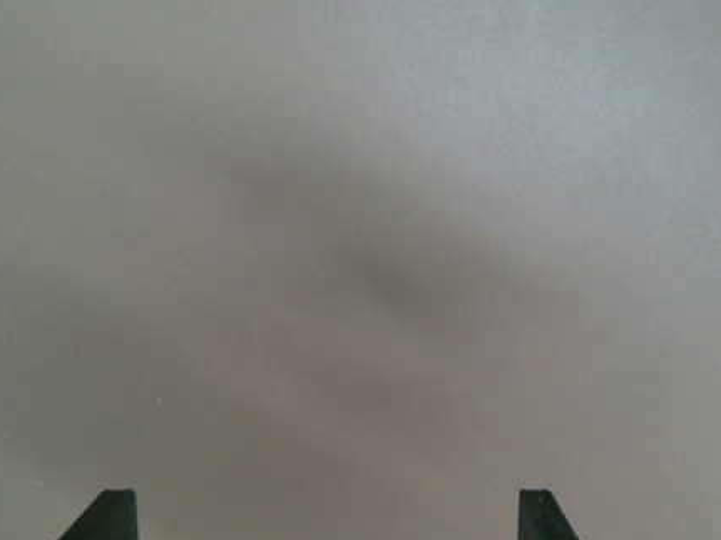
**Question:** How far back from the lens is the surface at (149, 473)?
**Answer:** Close to 17.5 inches.

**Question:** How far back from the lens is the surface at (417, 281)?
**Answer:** Close to 15.4 inches.

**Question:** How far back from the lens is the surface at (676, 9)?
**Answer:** Close to 13.3 inches.

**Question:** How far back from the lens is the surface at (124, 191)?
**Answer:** Close to 15.9 inches.

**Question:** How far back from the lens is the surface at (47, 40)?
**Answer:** Close to 15.4 inches.

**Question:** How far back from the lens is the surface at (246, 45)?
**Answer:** Close to 14.8 inches.

